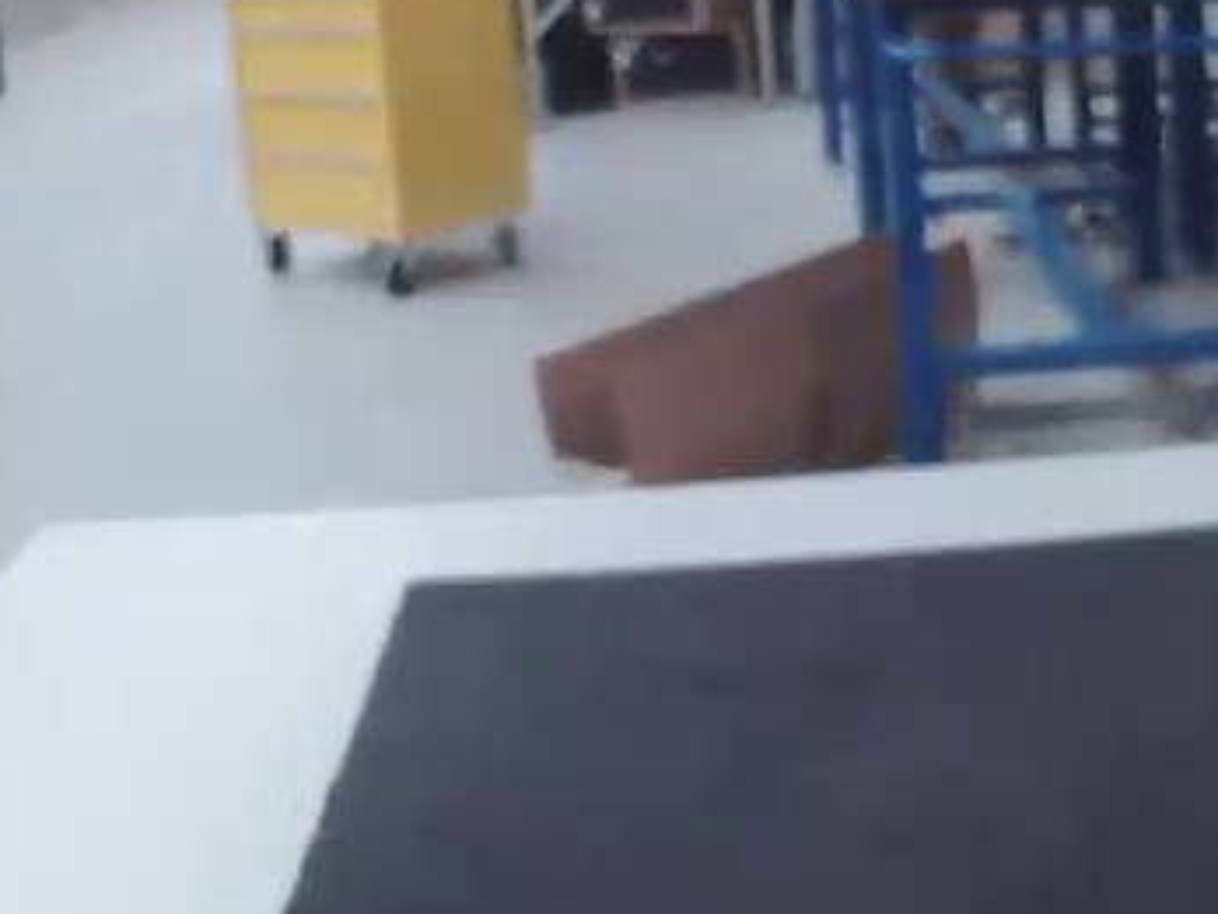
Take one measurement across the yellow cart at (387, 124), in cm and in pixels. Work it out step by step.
Real span ≈ 79.4 cm
Edges: (241, 138), (527, 111)
Span in the image = √((527 - 241)² + (138 - 111)²) = 287 px
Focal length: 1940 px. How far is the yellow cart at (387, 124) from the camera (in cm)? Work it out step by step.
Depth = focal length · real span / span in the image = 1940 · 79.4 / 287 = 536.7 cm
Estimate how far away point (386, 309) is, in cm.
474.3
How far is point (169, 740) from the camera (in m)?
0.848
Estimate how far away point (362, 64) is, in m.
4.920
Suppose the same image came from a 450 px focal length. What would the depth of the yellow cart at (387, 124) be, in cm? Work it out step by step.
Depth = focal length · real span / span in the image = 450 · 79.4 / 287 = 124.5 cm
